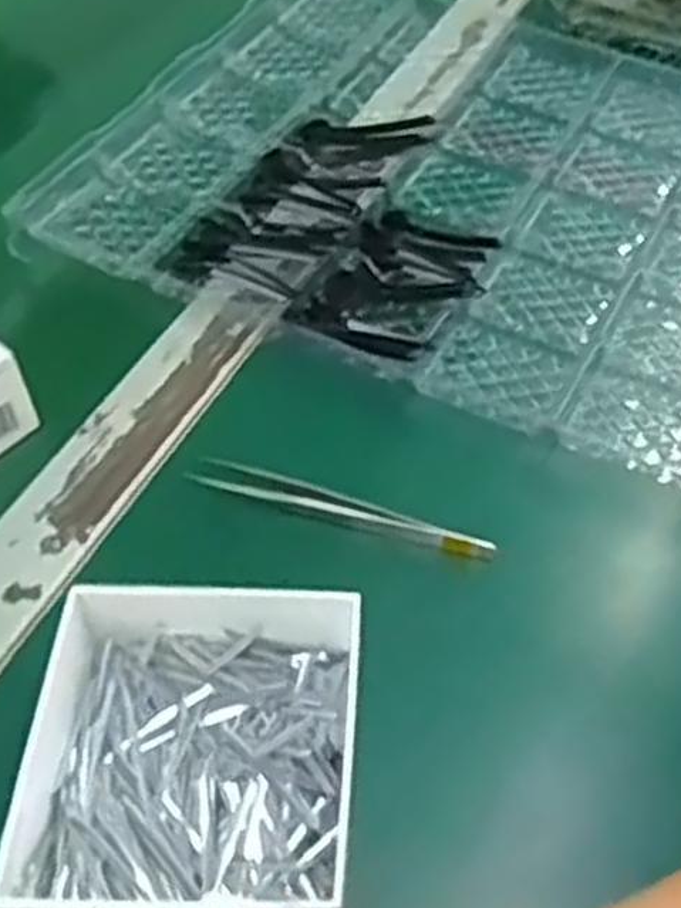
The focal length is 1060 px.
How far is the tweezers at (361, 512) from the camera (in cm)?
43.4
